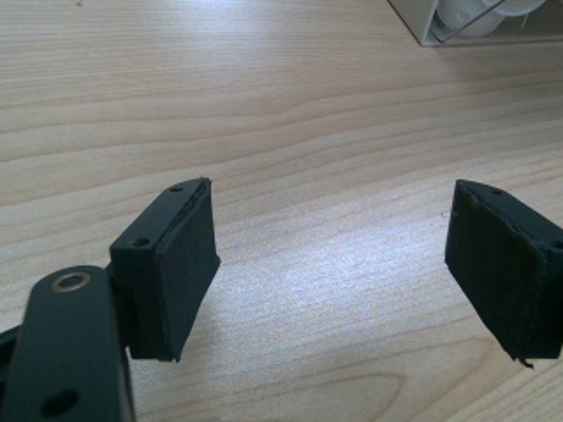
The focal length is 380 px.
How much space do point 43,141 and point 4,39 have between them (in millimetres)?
62

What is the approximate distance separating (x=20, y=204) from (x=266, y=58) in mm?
127

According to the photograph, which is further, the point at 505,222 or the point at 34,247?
the point at 34,247

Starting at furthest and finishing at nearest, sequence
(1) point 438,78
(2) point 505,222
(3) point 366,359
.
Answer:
(1) point 438,78 > (3) point 366,359 > (2) point 505,222

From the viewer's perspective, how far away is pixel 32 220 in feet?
0.438

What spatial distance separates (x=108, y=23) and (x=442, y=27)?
18.5 cm

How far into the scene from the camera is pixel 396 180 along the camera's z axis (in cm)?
16.8

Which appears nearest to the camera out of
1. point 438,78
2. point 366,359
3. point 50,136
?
point 366,359

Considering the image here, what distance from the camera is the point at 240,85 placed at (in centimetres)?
18.3

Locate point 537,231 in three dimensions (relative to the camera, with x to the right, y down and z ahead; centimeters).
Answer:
(5.1, 0.4, 7.3)

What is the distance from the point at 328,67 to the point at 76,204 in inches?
5.40

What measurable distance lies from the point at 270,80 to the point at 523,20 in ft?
0.560

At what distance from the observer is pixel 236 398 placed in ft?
0.374

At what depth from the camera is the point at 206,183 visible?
0.333 feet

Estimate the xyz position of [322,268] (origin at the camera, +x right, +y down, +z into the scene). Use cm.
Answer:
(1.5, 2.1, 14.0)

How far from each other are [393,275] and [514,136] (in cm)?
12.0

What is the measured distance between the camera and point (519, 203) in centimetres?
8.5

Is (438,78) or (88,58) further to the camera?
(438,78)

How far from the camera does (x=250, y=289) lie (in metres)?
0.132

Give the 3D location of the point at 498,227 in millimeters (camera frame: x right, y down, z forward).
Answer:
(48, 4, 80)

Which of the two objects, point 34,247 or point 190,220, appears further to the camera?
point 34,247

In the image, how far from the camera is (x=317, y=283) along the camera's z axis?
13.7 cm

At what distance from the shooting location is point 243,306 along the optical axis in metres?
0.128
